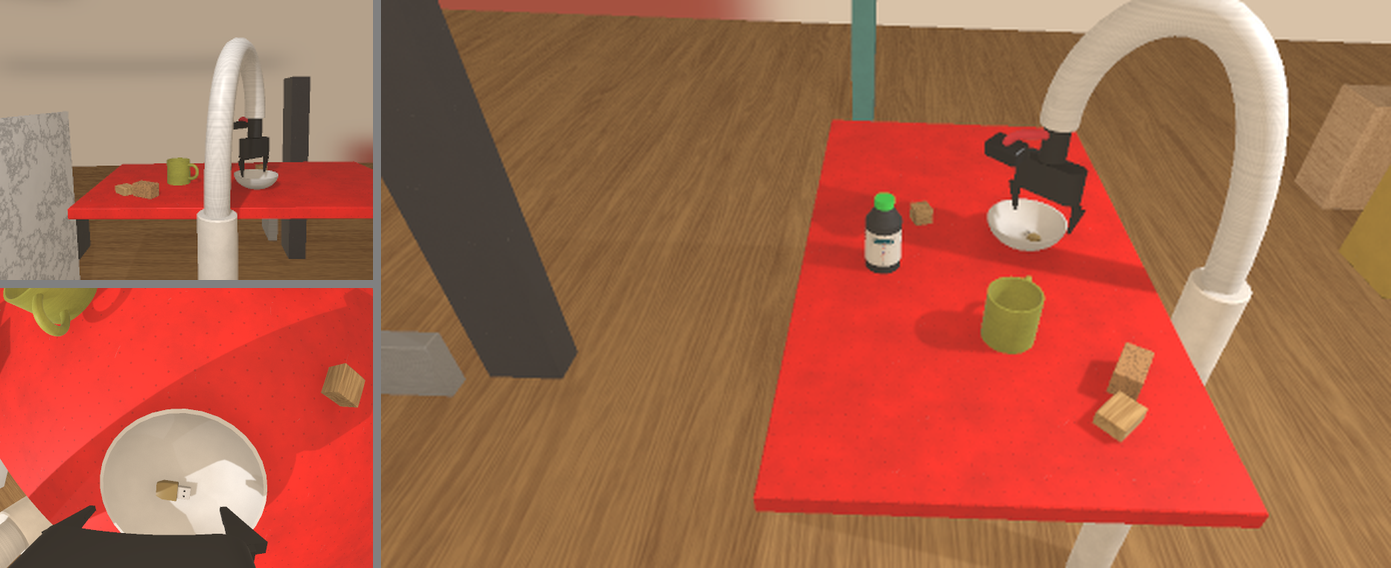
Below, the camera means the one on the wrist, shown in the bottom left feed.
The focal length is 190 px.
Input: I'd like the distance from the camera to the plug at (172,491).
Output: 16.9 cm
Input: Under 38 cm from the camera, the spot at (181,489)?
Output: yes
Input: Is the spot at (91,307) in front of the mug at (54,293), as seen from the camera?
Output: no
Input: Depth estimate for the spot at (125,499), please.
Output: 16.4 cm
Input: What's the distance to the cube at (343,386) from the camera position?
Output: 12.9 cm
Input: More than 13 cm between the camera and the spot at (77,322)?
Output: yes
